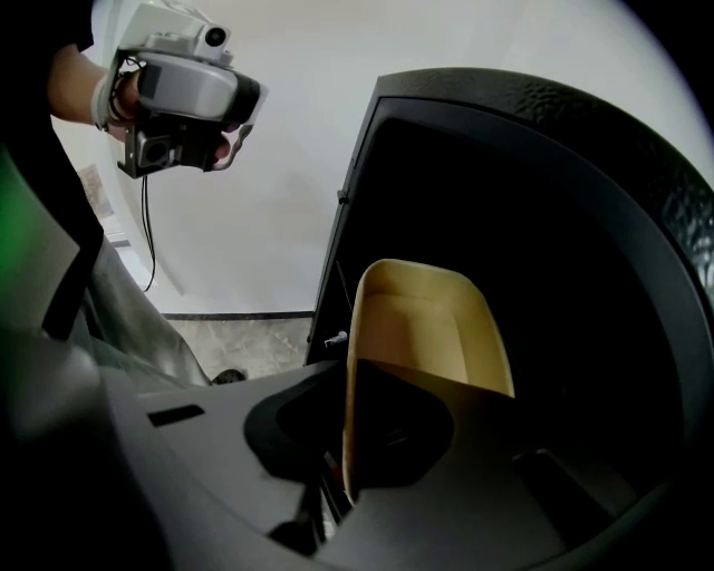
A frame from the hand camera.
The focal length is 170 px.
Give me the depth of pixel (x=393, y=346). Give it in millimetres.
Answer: 143 mm.
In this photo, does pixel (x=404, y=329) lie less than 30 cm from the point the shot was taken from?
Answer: Yes.
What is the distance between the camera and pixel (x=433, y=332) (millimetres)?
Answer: 149 mm.
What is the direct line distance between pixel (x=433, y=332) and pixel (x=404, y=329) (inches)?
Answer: 1.2 in.
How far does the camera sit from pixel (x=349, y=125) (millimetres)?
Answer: 333 mm.
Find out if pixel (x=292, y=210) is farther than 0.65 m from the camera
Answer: No.
